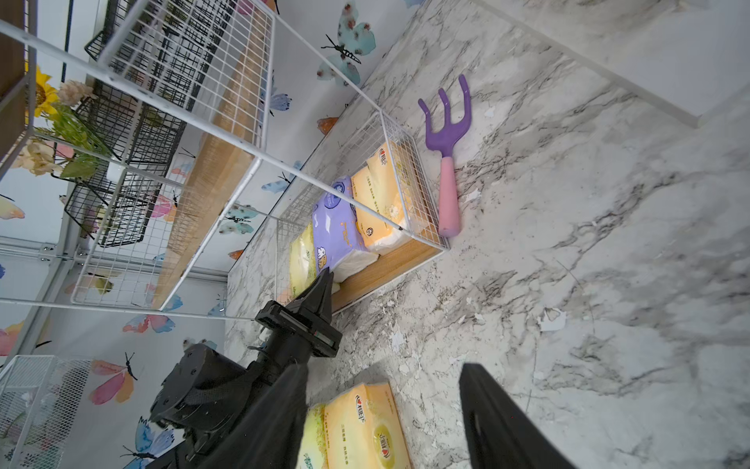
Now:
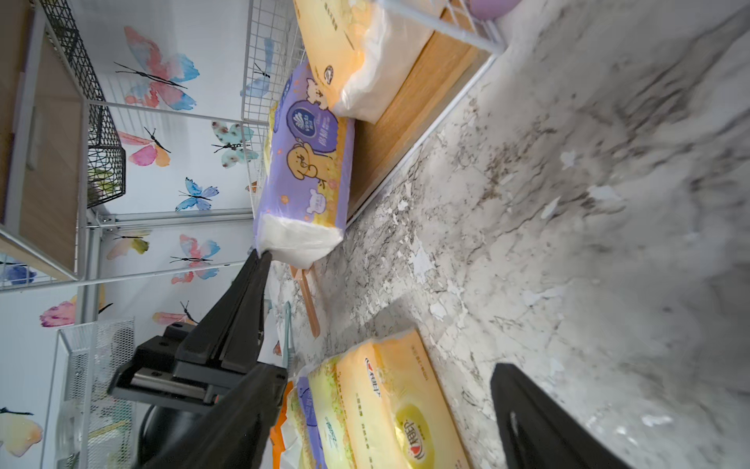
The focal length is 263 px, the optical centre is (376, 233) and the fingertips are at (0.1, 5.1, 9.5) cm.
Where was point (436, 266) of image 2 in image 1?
[406, 341]
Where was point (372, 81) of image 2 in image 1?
[391, 244]
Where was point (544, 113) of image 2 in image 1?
[462, 280]
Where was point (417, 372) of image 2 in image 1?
[387, 407]
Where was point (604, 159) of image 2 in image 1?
[479, 304]
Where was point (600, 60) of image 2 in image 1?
[479, 269]
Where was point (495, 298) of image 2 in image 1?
[436, 361]
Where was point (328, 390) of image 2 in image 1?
[315, 427]
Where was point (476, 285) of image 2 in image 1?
[427, 353]
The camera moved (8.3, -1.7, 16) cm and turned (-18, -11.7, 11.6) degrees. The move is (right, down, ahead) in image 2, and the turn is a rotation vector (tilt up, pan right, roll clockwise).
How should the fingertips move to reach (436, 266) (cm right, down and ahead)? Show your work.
In image 1: (406, 341)
Lens distortion: small
Corrected for the turn = (406, 341) rotated by (18, 11.7, -11.6) degrees = (471, 243)
Disparity in x = 471 - 436 = 35 px
Pixels from centre = 471 - 376 = 95 px
Depth = (focal length * move right - pixels from centre * move ahead) / disparity = (263 * 8.3 - 95 * 16) / 35 = (2182.9 - 1520) / 35 = 662.9 / 35 = 18.9 cm
Right of the camera ≈ 4.3 cm
Down from the camera ≈ 2.2 cm
From the fingertips = (right, down, depth) - fingertips = (4.3, 2.2, 18.9) - (0.1, 5.1, 9.5) = (4.2, -2.9, 9.4) cm
Between the fingers? no
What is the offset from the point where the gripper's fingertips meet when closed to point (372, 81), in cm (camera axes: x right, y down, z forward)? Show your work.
In image 1: (391, 244)
Lens distortion: small
Corrected for the turn = (391, 244) rotated by (18, 11.7, -11.6) degrees = (441, 149)
Disparity in x = 441 - 372 = 69 px
Pixels from centre = 441 - 376 = 65 px
Depth = (focal length * move right - pixels from centre * move ahead) / disparity = (263 * 8.3 - 65 * 16) / 69 = (2182.9 - 1040) / 69 = 1142.9 / 69 = 16.6 cm
Right of the camera ≈ -0.3 cm
Down from the camera ≈ -9.0 cm
From the fingertips = (right, down, depth) - fingertips = (-0.3, -9.0, 16.6) - (0.1, 5.1, 9.5) = (-0.4, -14.1, 7.1) cm
Between the fingers? no
